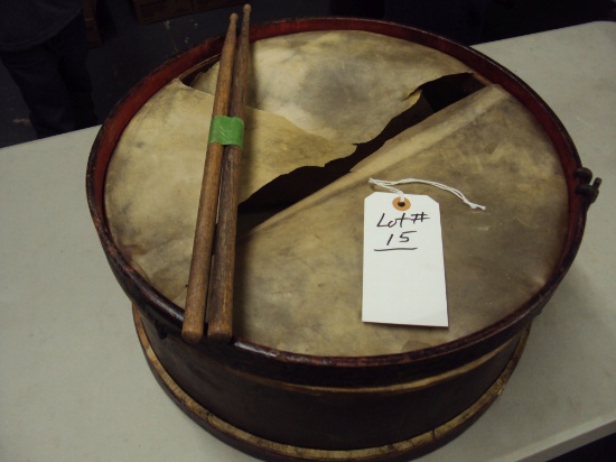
Query: How far away from the viewer does the drumstick near column 227, row 203 sit? A rough figure will do. Use a full sentence.
Result: The scene depth at the drumstick near column 227, row 203 is 0.68 m.
Query: the depth at the antique drum near column 316, row 234? A rough figure will do. Use a full sentence.
Result: The camera is separated from the antique drum near column 316, row 234 by 0.71 m.
Query: How far should the jaws open to grab the paper tag near column 403, row 261? A rough figure will do. Use a full sentence.
Result: The real width of the paper tag near column 403, row 261 is roughly 0.06 m.
